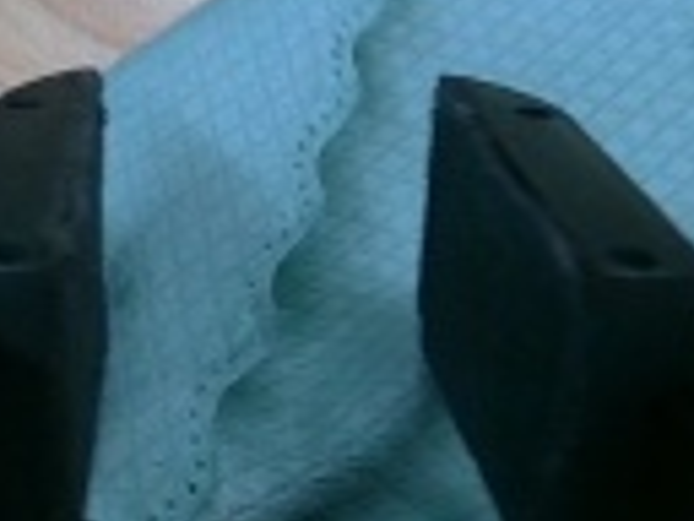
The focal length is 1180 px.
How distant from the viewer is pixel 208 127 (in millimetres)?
109

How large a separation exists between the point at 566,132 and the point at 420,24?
0.116 feet

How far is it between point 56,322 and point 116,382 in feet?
0.101

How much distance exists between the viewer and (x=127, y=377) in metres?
0.100

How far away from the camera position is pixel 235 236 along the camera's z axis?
103 mm

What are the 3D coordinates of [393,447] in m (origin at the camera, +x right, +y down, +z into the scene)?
(0.003, 0.015, 0.101)

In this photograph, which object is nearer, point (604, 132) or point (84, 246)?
point (84, 246)

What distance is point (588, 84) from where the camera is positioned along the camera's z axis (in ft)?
0.389

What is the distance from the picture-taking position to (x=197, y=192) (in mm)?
106

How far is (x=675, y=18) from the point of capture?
0.400ft

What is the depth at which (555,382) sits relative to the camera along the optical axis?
7.5 centimetres

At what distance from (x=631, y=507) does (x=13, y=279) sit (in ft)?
0.132

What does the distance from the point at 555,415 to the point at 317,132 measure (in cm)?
3.9

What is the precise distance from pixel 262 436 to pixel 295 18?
0.041m

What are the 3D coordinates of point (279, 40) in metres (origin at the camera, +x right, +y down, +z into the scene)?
(-0.007, -0.021, 0.112)

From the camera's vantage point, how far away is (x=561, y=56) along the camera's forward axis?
12.0cm

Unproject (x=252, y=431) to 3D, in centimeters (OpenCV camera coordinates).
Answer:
(-0.8, 1.4, 10.0)

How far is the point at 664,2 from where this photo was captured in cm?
12.3

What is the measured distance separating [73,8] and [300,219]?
0.054 meters
